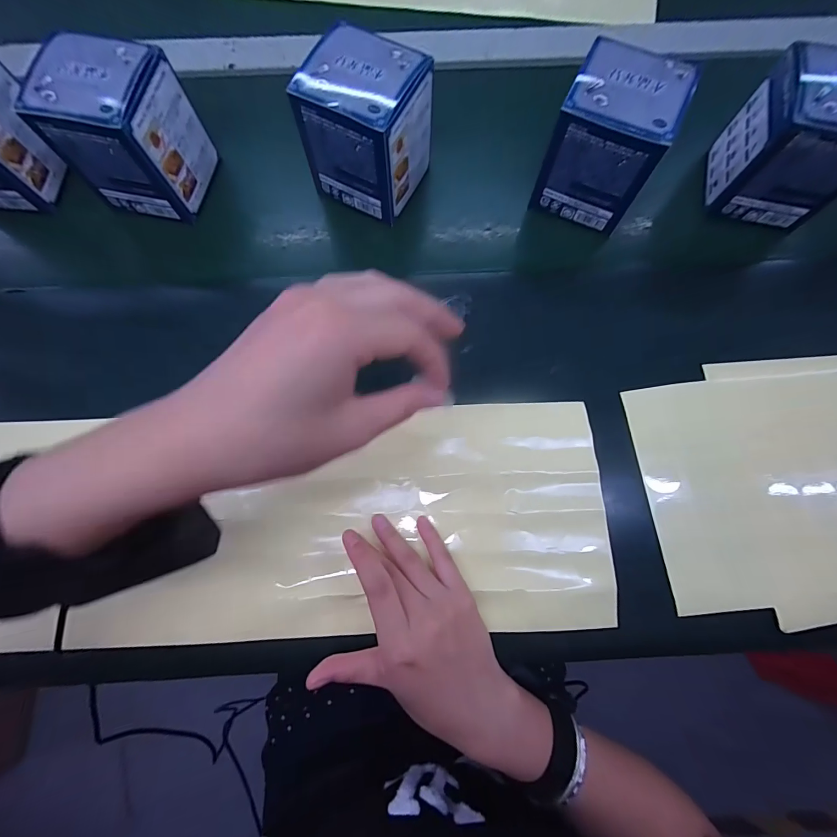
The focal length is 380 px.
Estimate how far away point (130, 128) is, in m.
0.271
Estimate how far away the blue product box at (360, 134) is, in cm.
31.5
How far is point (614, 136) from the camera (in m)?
0.277
